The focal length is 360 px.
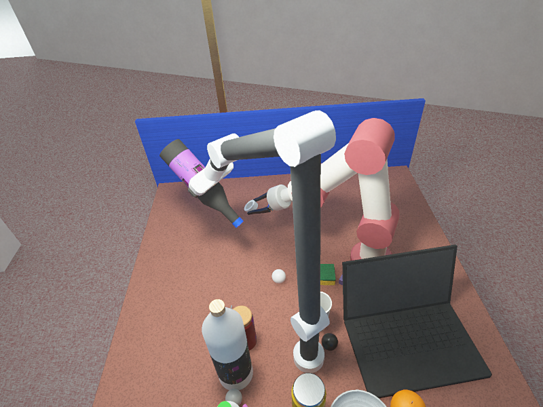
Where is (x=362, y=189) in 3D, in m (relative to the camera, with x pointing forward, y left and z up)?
(0.949, -0.240, 0.037)

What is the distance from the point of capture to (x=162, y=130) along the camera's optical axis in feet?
4.44

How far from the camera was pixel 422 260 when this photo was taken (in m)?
0.94

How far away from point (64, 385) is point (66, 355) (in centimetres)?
13.8

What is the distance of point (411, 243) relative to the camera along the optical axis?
3.944ft

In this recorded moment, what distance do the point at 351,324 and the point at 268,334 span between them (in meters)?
0.23

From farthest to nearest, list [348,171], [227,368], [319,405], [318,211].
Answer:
1. [348,171]
2. [227,368]
3. [319,405]
4. [318,211]

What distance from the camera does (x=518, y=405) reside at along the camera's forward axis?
826 millimetres

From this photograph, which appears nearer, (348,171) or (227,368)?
(227,368)

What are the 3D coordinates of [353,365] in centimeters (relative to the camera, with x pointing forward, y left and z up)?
(91.3, -21.0, -41.4)

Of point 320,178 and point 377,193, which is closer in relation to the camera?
point 320,178

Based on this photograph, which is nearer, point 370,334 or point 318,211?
point 318,211

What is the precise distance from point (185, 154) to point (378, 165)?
0.52 metres

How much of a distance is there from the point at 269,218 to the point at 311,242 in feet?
2.35

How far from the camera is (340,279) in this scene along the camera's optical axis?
1085 mm

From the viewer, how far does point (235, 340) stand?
2.420 ft

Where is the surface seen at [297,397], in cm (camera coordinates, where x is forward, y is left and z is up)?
(73.3, -5.3, -39.6)

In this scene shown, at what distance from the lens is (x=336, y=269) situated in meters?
1.14

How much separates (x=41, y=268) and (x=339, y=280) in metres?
1.76

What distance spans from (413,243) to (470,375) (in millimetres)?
434

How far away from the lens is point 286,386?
88.5 cm

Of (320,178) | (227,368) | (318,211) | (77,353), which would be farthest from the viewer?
(77,353)

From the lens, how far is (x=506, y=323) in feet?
5.31
